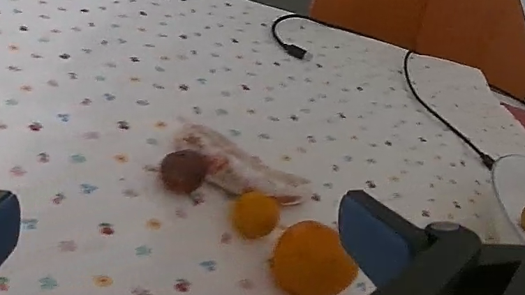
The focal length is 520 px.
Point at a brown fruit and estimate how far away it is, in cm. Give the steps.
Position in the image: (181, 169)
Endpoints: (159, 172), (206, 172)
Size in the image = 206 - 159 = 47 px
Actual size ≈ 2.6 cm
Distance = focal length * actual size / size in the image = 520 * 2.6 / 47 = 28.8 cm
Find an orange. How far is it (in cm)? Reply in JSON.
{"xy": [313, 266], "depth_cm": 22.9}
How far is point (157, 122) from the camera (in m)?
0.334
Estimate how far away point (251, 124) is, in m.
0.368
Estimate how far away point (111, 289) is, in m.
0.214
